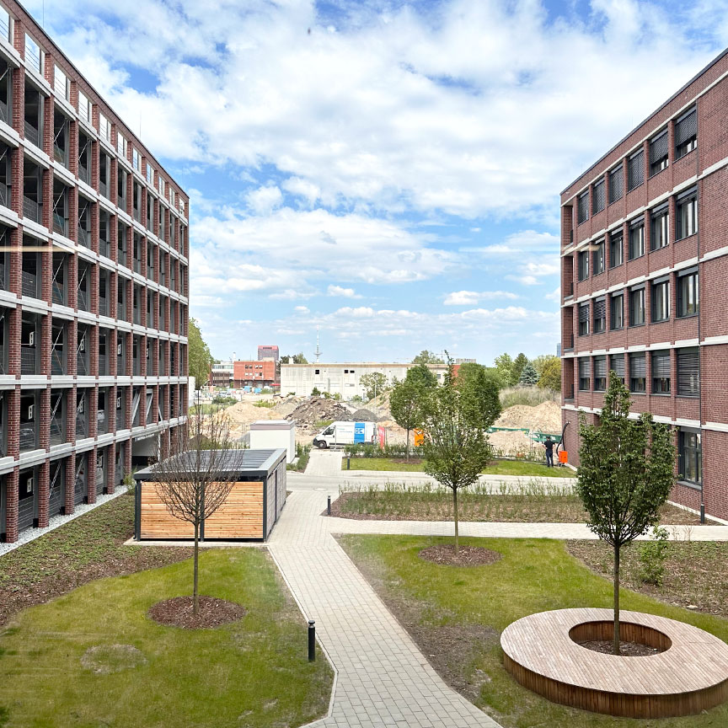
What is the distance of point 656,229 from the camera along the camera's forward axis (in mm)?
25453

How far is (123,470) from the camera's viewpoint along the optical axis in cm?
2792

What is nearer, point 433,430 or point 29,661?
point 29,661

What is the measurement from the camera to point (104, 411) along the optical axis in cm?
2658

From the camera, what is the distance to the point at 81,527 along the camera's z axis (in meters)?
19.6

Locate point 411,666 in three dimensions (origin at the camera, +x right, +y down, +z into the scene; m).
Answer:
(0.77, 4.86, 10.07)

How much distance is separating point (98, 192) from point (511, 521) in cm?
1962

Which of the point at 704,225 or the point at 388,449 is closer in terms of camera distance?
the point at 704,225

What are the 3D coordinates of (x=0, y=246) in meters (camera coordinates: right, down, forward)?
(-10.62, -3.43, 18.27)

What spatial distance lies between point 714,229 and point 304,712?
20.0 meters

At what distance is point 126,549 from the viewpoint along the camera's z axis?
16891 millimetres

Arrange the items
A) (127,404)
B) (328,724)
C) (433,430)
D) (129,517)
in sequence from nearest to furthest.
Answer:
(328,724) < (433,430) < (129,517) < (127,404)

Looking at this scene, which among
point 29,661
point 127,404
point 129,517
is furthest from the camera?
point 127,404

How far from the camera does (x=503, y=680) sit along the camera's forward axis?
30.9 feet

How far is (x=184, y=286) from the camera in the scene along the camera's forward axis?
1544 inches

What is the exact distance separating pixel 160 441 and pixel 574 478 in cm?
2145

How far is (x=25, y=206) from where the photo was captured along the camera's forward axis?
769 inches

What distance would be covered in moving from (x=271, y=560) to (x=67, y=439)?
32.9ft

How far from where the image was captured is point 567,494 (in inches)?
994

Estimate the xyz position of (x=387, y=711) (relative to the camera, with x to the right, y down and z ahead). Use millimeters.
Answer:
(318, 4766, 8578)

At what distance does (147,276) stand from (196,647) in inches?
960

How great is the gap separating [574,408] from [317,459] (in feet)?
48.3

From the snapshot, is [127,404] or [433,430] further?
[127,404]
